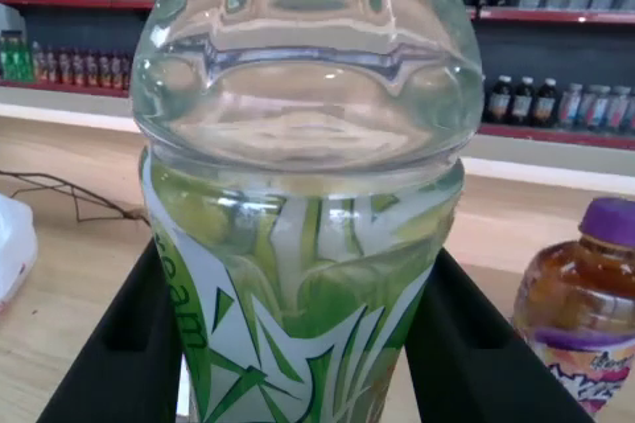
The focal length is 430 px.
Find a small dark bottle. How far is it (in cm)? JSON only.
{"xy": [545, 97], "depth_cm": 157.1}
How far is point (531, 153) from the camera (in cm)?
47.1
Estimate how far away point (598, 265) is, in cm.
23.8
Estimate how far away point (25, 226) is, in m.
0.52
